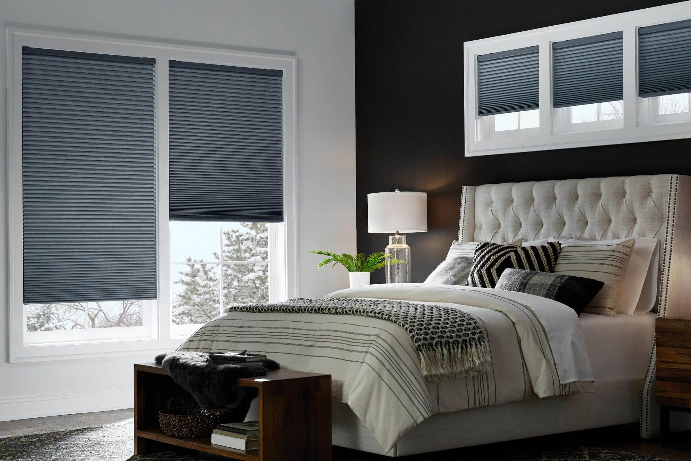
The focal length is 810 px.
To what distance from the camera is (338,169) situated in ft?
21.0

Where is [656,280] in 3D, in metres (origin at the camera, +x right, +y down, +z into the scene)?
(1.66, 0.27, 4.32)

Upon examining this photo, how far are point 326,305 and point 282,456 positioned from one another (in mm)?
791

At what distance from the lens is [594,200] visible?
469 centimetres

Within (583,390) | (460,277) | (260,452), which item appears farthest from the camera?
(460,277)

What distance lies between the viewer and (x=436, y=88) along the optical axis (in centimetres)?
595

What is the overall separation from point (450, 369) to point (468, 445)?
39cm

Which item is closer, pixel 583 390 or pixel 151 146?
pixel 583 390

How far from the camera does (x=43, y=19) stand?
528 cm

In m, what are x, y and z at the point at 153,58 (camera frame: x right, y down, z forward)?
(-1.33, -1.19, 5.63)

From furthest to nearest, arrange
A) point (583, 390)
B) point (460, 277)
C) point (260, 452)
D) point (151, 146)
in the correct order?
point (151, 146), point (460, 277), point (583, 390), point (260, 452)

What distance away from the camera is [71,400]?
207 inches

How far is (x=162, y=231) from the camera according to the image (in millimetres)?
5609

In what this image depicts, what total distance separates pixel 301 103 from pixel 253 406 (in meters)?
3.04

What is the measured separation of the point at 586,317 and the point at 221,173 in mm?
2914

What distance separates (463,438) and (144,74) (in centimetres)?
349

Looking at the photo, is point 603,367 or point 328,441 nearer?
point 328,441

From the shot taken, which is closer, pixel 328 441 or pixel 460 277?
pixel 328 441

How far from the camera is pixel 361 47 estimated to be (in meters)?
6.45

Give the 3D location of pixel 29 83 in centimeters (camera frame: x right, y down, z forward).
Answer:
(-203, -94, 523)

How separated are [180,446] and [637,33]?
11.2 ft

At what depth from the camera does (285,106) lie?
6.14 meters

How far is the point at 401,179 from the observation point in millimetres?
6180
